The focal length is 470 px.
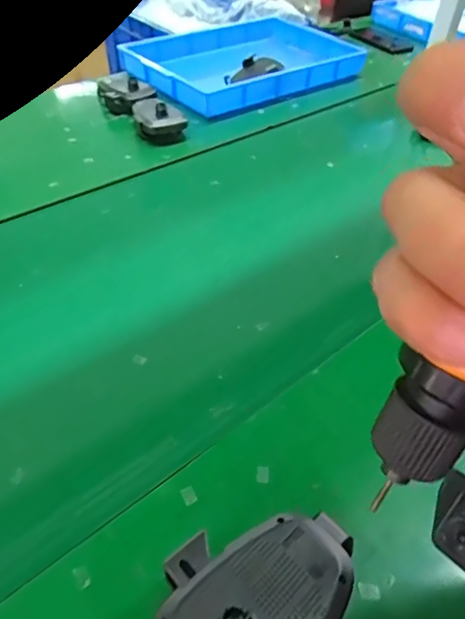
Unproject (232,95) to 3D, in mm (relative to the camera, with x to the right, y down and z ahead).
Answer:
(-1, -356, 784)

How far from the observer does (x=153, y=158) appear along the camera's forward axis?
684mm

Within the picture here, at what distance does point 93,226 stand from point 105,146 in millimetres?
171

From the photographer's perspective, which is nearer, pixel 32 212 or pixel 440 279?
pixel 440 279

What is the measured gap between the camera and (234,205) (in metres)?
0.65

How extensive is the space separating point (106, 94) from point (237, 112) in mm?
218

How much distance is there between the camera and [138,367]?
64.2 cm

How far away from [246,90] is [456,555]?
780 mm

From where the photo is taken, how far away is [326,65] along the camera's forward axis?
2.898 ft

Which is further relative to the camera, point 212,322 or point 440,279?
point 212,322

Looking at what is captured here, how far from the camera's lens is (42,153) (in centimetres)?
67.5

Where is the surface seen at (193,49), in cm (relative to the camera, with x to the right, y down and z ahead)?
(-7.9, -53.3, 96.2)

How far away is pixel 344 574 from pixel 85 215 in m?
0.50

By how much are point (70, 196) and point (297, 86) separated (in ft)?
1.60

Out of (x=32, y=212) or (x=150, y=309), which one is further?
(x=150, y=309)

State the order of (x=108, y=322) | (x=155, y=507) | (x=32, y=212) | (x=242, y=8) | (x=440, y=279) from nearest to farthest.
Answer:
(x=440, y=279) → (x=155, y=507) → (x=32, y=212) → (x=108, y=322) → (x=242, y=8)

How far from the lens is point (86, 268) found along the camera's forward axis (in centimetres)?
61.6

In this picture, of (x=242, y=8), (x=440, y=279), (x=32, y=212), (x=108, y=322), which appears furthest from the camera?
(x=242, y=8)

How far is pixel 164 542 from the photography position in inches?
12.17

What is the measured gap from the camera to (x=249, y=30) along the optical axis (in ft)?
3.45

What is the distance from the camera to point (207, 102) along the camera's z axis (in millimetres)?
752

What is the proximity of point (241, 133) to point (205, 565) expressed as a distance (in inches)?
25.92

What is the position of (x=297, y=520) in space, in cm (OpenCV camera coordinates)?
(3.6, 11.6, 25.9)
